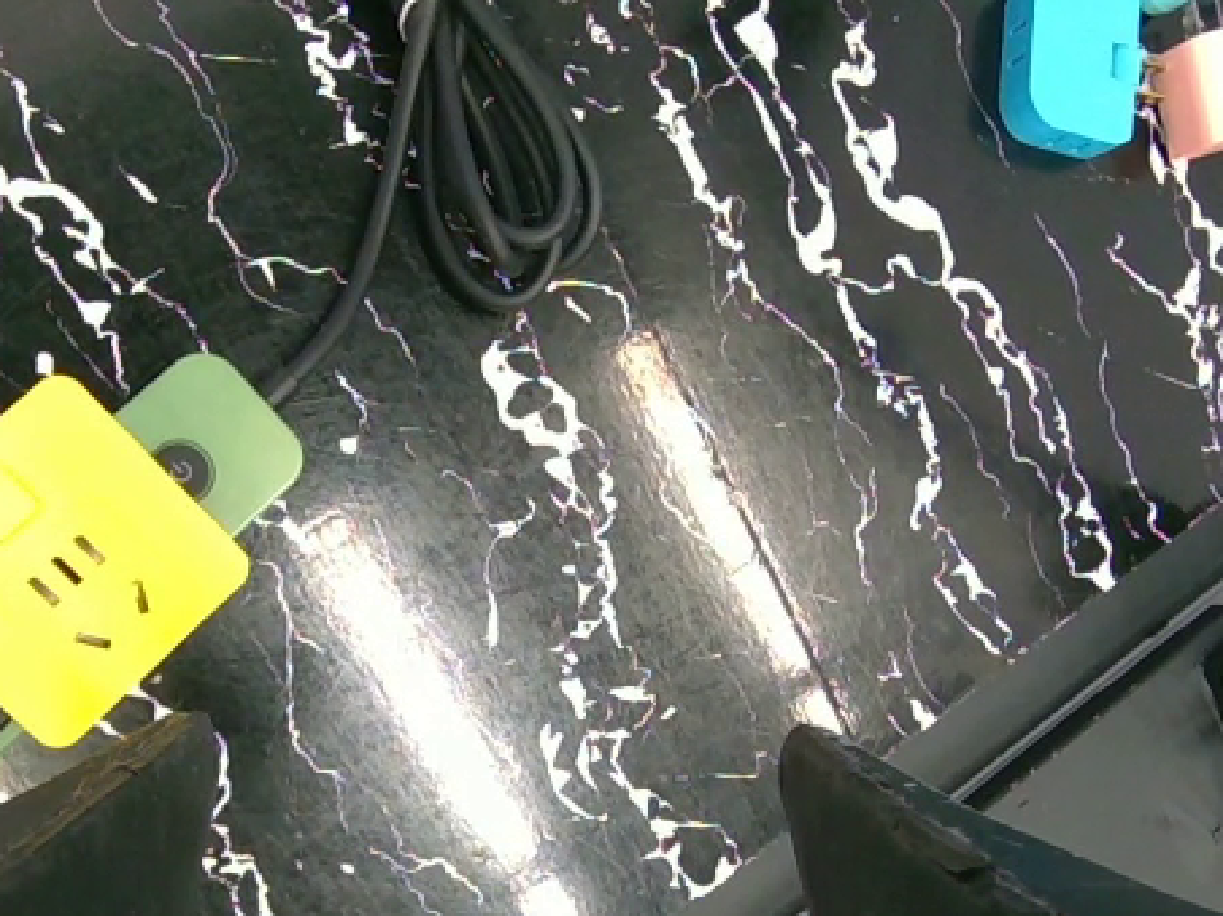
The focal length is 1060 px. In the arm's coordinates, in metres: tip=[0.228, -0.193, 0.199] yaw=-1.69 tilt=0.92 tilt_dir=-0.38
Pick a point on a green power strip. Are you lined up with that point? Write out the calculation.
Green power strip: pixel (195, 417)
Going straight down, the gripper lands at: (306, 683)
Gap right in the image ≈ -0.036 m
Gap up in the image ≈ 0.074 m
Image right, in the arm's axes = (cos(yaw), sin(yaw)) = (cos(-1.69), sin(-1.69)) = (-0.119, -0.993)
Image up, in the arm's axes = (-sin(yaw), cos(yaw)) = (0.993, -0.119)
Move = gap right × image right + gap up × image up = -0.036 × (-0.119, -0.993) + 0.074 × (0.993, -0.119) = (0.078, 0.027) m
Goal = tip + move = (0.228, -0.193) + (0.078, 0.027) = (0.306, -0.166) m
Length of the move = √(0.078² + 0.027²) = 0.083 m
Lined up (within 0.02 m)? 0.083 ≥ 0.02, so no
